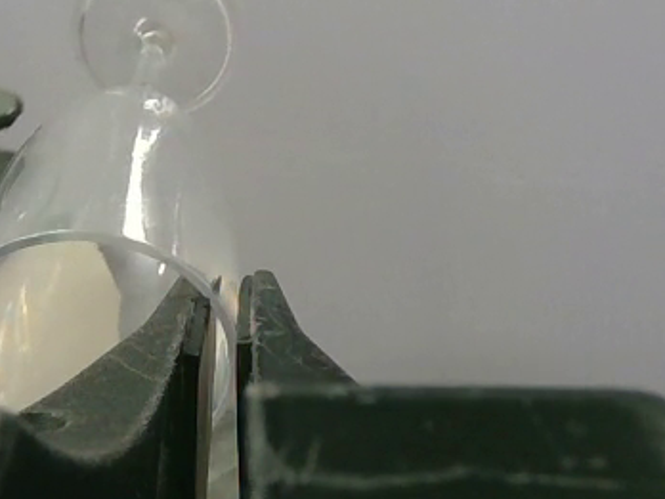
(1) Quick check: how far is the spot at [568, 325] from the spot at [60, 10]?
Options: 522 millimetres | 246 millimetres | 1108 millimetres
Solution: 522 millimetres
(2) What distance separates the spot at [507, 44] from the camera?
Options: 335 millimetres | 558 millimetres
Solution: 558 millimetres
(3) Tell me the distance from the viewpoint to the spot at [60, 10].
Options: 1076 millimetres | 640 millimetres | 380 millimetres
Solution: 640 millimetres
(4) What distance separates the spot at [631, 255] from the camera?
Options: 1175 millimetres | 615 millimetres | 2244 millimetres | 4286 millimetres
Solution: 615 millimetres
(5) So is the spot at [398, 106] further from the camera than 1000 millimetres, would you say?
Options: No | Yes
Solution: No
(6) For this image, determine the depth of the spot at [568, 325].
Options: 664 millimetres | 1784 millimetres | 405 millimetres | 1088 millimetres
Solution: 664 millimetres
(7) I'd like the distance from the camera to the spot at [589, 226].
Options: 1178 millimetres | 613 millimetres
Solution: 613 millimetres
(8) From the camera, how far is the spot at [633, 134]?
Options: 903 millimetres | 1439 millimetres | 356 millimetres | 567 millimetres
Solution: 567 millimetres
